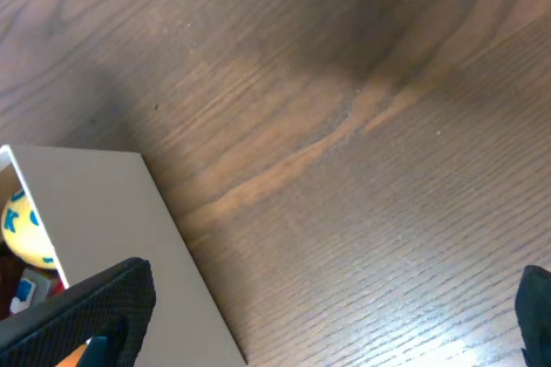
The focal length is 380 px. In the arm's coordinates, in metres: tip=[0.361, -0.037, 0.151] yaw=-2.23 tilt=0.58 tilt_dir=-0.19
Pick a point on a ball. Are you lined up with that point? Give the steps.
Ball: at (26, 238)
Going straight down, the gripper lands at: (400, 227)
Gap right in the image ≈ -0.207 m
Gap up in the image ≈ -0.005 m
Image right, in the arm's axes = (cos(yaw), sin(yaw)) = (cos(-2.23), sin(-2.23)) = (-0.612, -0.790)
Image up, in the arm's axes = (-sin(yaw), cos(yaw)) = (0.790, -0.612)
Move = gap right × image right + gap up × image up = -0.207 × (-0.612, -0.790) + (-0.005) × (0.790, -0.612) = (0.123, 0.167) m
New position = tip + move = (0.361, -0.037) + (0.123, 0.167) = (0.484, 0.130) m
Distance to move = √(0.123² + 0.167²) = 0.207 m
Lined up (within 0.02 m)? 0.207 ≥ 0.02, so no
